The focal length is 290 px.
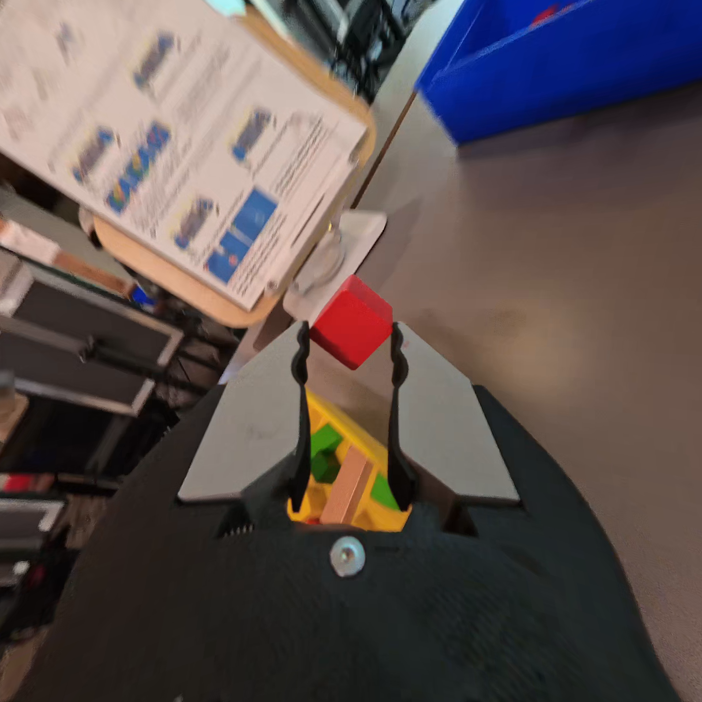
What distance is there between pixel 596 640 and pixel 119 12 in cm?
61.9

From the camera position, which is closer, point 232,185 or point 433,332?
point 433,332

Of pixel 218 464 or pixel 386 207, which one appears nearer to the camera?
pixel 218 464

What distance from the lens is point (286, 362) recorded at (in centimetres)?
10.3

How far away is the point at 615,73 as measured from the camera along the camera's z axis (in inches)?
10.78

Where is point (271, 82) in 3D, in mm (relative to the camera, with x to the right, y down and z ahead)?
(-99, -335, 368)

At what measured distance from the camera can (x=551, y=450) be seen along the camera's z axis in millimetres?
219

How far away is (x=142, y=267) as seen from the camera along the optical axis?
37.0cm

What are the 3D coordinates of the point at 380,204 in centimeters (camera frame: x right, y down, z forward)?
(5.2, -25.8, 51.8)

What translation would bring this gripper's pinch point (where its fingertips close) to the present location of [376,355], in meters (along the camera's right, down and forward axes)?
(0.033, 0.021, 0.225)

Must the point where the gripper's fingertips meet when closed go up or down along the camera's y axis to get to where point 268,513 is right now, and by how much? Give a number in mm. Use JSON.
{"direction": "down", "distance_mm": 47}

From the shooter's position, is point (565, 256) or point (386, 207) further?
point (386, 207)

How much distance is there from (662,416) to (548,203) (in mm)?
226

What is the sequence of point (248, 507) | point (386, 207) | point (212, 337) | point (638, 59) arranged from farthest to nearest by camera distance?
point (212, 337) → point (386, 207) → point (638, 59) → point (248, 507)

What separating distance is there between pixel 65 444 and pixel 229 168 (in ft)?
6.56

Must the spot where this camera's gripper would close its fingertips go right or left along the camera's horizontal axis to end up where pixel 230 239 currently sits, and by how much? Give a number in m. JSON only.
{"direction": "left", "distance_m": 0.156}

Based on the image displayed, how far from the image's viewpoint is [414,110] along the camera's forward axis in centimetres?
57.4

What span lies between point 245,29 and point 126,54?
0.474 ft

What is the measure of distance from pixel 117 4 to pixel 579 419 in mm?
651

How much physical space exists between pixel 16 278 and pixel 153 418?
157.9 centimetres

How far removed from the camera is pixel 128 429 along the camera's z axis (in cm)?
179.2

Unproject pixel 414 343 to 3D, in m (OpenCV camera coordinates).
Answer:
(0.025, -0.003, 0.114)

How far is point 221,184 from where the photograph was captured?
0.37m

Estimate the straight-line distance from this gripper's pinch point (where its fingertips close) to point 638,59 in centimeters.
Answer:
36.4

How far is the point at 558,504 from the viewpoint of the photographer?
6.1 centimetres

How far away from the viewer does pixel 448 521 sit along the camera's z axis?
0.07 m

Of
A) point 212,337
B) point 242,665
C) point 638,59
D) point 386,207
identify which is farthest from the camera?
point 212,337
